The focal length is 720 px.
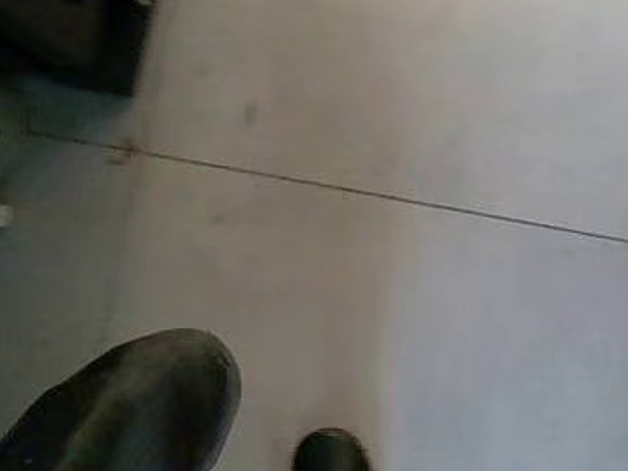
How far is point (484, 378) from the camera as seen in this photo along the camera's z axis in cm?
59.7

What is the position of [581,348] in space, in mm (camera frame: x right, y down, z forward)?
(233, 99, 586)

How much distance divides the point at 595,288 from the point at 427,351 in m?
0.158

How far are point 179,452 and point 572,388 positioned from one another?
1.850 ft

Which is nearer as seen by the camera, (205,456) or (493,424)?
(205,456)

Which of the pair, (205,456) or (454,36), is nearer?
(205,456)

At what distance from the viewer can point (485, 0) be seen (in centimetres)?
62.4

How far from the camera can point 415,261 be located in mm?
615

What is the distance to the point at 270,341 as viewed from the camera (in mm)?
629

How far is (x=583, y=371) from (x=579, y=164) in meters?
0.182

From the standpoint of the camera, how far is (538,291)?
1.958 feet

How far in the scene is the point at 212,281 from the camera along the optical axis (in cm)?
64.2

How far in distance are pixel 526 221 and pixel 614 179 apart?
87 mm

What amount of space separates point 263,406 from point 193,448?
1.806 ft

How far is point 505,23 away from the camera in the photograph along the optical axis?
0.620 meters

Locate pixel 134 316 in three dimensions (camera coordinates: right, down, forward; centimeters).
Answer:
(-15.8, 7.4, 65.3)

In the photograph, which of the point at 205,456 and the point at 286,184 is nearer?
the point at 205,456

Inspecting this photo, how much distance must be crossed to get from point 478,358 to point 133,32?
409 millimetres

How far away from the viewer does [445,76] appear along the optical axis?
0.623 m

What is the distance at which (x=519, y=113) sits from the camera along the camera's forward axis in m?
0.611

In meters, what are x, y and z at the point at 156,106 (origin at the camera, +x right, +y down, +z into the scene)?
(-0.138, -0.113, 0.662)
